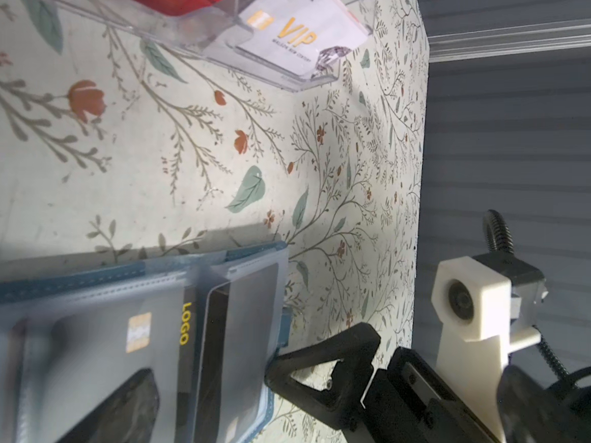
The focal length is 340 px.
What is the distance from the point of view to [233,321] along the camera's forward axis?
0.166 m

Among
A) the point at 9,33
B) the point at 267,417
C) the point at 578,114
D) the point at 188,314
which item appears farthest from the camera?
the point at 578,114

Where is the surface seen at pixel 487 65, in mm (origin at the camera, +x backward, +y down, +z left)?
(-671, -310, -409)

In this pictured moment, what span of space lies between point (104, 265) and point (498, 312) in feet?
0.555

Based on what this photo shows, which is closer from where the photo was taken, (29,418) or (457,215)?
(29,418)

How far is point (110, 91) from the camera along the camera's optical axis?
0.394ft

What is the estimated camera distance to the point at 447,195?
701 mm

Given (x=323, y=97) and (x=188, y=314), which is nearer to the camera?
(x=188, y=314)

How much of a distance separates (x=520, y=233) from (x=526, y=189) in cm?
8.1

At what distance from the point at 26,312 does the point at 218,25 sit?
10.7 centimetres

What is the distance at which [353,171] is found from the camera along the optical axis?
1.086ft

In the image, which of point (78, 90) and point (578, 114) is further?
point (578, 114)

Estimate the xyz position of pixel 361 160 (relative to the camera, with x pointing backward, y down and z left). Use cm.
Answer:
(-35.1, -6.0, -7.0)

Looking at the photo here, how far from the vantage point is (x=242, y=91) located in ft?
0.585

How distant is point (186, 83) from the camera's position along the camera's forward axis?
147mm

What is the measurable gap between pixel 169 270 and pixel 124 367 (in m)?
0.033

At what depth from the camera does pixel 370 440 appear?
22.0 centimetres

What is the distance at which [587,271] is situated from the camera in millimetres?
582

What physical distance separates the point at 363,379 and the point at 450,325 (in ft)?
0.268

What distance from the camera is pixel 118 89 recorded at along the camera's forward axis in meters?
0.123

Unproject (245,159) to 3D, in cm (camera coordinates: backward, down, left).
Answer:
(-18.6, -3.1, 2.6)

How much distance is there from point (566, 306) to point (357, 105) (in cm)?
57.0

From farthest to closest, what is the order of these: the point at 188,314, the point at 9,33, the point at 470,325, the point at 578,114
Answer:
the point at 578,114, the point at 470,325, the point at 188,314, the point at 9,33
